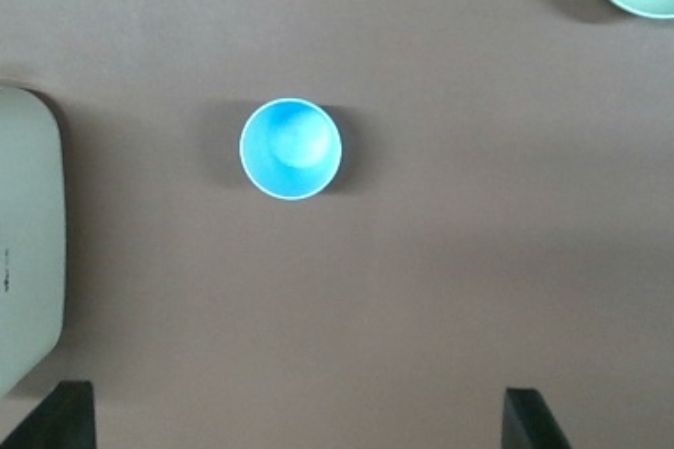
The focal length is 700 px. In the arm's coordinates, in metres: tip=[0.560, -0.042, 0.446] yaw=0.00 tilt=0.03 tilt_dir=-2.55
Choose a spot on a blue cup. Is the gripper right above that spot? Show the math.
Blue cup: at (292, 142)
Going straight down, the gripper lands at: (345, 180)
Error right in the image ≈ -0.045 m
Error up in the image ≈ 0.036 m
Image right, in the arm's axes = (cos(yaw), sin(yaw)) = (cos(0.00), sin(0.00)) = (1.000, 0.000)
Image up, in the arm's axes = (-sin(yaw), cos(yaw)) = (0.000, 1.000)
Move = error right · image right + error up · image up = -0.045 · (1.000, 0.000) + 0.036 · (0.000, 1.000) = (-0.045, 0.036) m
Target = tip + move = (0.560, -0.042) + (-0.045, 0.036) = (0.515, -0.006) m
Length of the move = √((-0.045)² + 0.036²) = 0.058 m
Lined up (within 0.02 m)? 0.058 ≥ 0.02, so no
